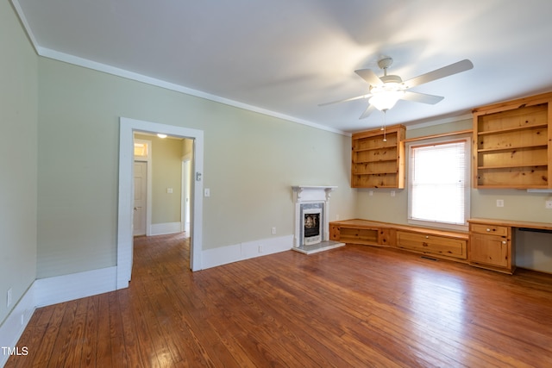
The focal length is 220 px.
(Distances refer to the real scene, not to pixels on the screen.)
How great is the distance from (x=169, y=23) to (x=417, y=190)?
5.12 metres

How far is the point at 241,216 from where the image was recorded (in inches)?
150

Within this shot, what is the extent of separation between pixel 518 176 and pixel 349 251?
9.67 ft

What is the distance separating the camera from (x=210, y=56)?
2434 millimetres

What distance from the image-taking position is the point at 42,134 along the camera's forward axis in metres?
2.34

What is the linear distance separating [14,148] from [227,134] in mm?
2323

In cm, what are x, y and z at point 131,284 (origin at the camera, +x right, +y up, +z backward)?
(-186, -130, -287)

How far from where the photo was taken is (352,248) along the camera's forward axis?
15.3ft

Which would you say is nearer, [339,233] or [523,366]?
[523,366]

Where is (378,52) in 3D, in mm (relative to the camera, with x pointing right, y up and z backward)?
(1038, 1341, -2270)

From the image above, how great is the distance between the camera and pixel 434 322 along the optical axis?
2.12 m

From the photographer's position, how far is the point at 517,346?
1824 mm

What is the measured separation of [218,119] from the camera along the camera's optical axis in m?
3.55

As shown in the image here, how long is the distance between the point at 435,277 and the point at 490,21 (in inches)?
120

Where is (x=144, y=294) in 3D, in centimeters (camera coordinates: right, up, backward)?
(-155, -130, -264)

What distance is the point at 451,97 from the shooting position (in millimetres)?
3406

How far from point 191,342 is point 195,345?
5 centimetres

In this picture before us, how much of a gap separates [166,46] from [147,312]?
107 inches

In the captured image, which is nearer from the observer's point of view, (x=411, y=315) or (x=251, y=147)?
(x=411, y=315)

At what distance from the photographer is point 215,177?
11.5 feet

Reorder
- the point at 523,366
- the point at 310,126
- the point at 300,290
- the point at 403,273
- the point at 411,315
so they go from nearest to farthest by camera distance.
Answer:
the point at 523,366
the point at 411,315
the point at 300,290
the point at 403,273
the point at 310,126

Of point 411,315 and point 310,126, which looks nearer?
point 411,315

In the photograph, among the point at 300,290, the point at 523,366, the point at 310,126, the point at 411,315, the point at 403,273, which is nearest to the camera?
the point at 523,366
